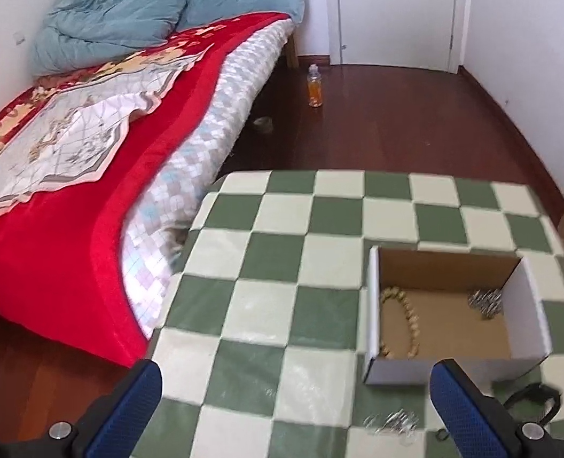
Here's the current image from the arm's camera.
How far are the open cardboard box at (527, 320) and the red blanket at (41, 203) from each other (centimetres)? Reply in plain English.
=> About 75.1 centimeters, straight-line.
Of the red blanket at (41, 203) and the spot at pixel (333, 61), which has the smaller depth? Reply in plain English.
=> The red blanket at (41, 203) is closer to the camera.
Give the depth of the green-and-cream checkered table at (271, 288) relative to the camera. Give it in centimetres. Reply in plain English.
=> 38.7 centimeters, roughly.
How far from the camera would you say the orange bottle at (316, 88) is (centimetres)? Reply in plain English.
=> Close to 159.6 centimeters.
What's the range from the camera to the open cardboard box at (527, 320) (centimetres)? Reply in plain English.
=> I'd say 26.1 centimeters.
